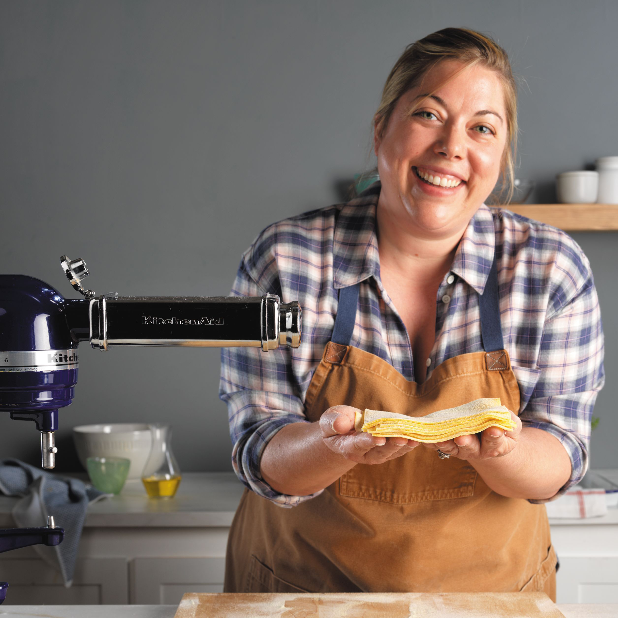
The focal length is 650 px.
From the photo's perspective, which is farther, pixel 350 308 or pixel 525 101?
pixel 525 101

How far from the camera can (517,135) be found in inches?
52.6

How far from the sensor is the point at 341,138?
238 cm

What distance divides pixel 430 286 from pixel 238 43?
4.90 ft

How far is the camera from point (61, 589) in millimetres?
1851

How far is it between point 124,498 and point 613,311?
182 cm

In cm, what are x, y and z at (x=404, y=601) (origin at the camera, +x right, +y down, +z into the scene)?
(13, 41, 91)

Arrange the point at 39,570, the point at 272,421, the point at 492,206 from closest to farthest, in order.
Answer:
the point at 272,421, the point at 492,206, the point at 39,570

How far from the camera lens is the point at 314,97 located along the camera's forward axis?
2.36 m

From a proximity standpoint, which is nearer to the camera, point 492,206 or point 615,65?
point 492,206

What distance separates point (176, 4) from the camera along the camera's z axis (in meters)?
2.33

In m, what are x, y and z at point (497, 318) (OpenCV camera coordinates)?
(0.34, 0.02, 1.18)

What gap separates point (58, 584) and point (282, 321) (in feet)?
5.01

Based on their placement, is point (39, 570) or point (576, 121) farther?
point (576, 121)

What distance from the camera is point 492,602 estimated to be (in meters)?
0.90

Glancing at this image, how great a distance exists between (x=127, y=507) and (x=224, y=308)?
1.40m

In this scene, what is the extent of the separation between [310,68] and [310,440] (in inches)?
68.9

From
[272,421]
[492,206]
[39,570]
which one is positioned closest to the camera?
[272,421]

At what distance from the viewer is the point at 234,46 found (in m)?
2.34

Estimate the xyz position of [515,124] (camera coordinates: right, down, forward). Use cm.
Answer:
(40, -36, 127)

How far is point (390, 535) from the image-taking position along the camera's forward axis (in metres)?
1.12

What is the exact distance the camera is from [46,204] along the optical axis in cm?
237

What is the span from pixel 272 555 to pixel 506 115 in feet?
3.01
